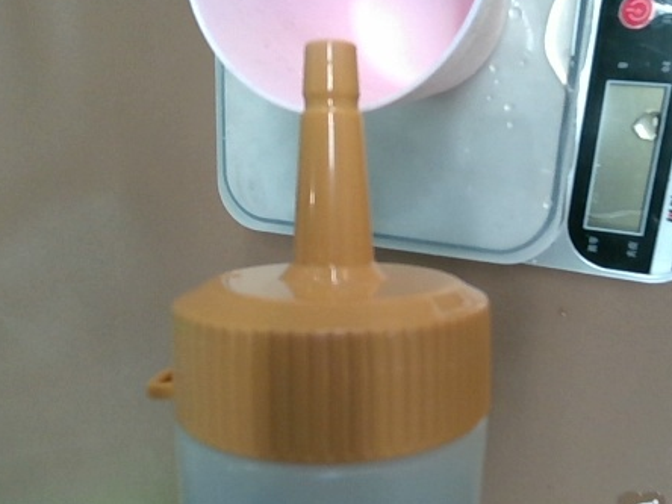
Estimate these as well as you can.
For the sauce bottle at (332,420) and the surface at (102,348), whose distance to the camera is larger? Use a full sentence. When the sauce bottle at (332,420) and the surface at (102,348) are compared by camera distance, the farther is the surface at (102,348).
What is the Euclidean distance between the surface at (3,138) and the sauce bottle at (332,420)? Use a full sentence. The surface at (3,138) and the sauce bottle at (332,420) sit about 0.363m from each other.
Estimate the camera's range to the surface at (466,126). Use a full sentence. The z-distance from the camera to the surface at (466,126) is 0.211m.
